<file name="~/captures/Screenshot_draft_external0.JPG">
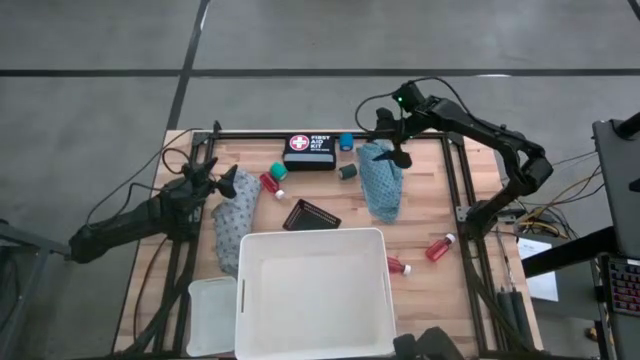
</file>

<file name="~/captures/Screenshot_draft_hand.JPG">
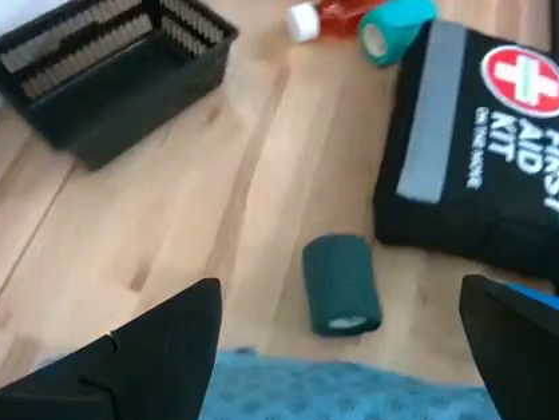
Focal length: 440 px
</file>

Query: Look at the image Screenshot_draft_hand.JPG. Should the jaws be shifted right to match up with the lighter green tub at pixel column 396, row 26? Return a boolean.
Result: True
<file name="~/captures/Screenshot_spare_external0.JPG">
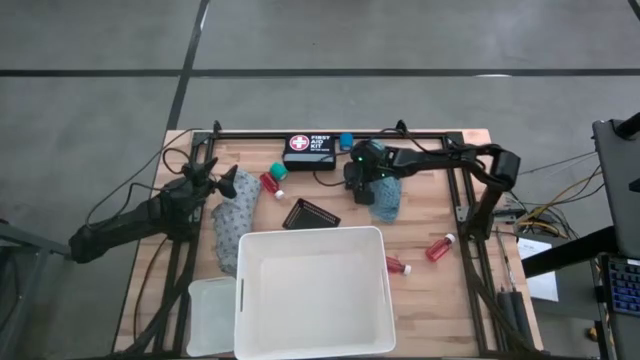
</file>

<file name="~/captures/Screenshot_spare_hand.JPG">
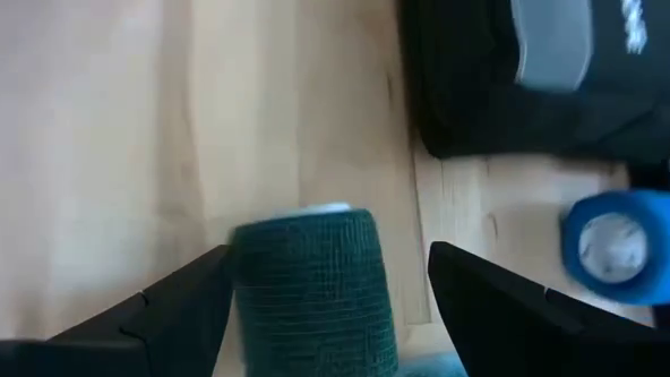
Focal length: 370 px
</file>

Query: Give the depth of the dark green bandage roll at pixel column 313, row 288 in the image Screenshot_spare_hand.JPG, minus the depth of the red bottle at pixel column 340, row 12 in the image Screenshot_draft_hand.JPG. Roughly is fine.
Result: -11 inches.
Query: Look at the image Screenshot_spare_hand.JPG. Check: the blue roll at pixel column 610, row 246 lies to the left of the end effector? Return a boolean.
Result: False
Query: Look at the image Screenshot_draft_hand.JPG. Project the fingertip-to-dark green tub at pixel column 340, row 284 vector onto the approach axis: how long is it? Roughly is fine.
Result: 5 inches.
